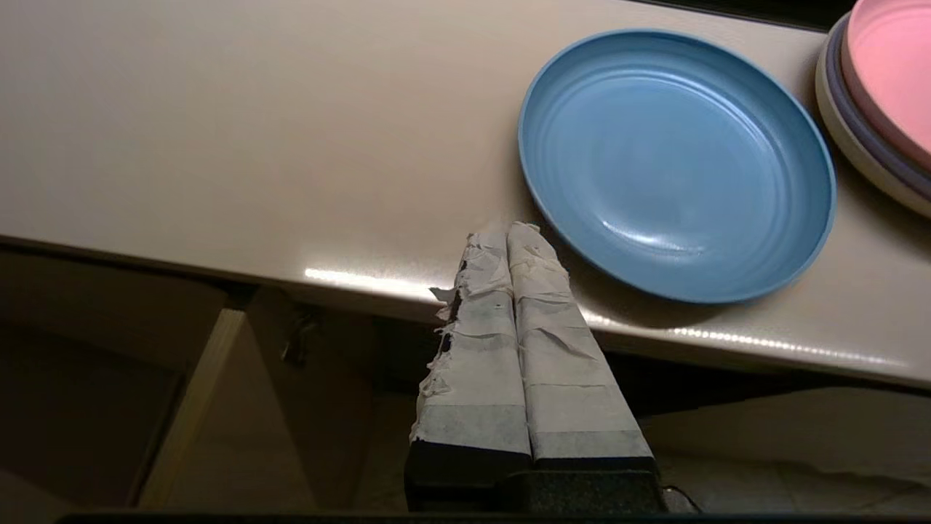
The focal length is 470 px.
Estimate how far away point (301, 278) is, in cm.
26.6
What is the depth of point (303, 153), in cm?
29.6
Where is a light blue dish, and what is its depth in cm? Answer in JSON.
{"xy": [677, 159], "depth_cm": 31.3}
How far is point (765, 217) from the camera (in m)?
0.296
